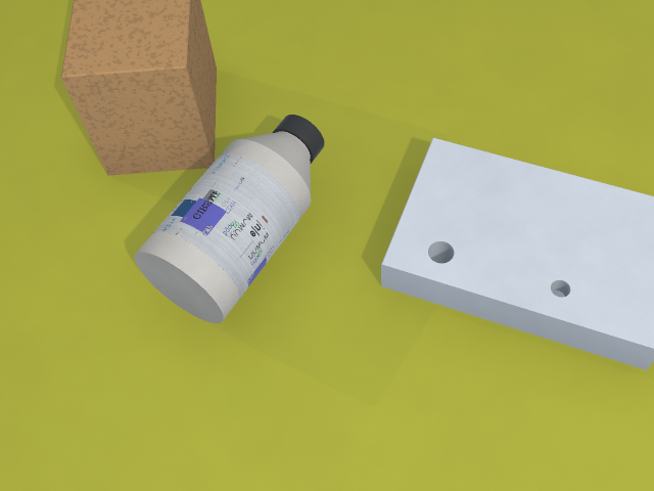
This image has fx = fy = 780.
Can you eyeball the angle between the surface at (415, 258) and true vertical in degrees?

90 degrees

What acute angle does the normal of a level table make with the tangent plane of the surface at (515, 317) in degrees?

0 degrees

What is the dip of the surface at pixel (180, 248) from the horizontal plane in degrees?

2 degrees

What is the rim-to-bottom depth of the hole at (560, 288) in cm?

1.1 cm

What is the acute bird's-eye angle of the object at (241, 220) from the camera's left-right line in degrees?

58 degrees

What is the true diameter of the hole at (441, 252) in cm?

1.4 cm

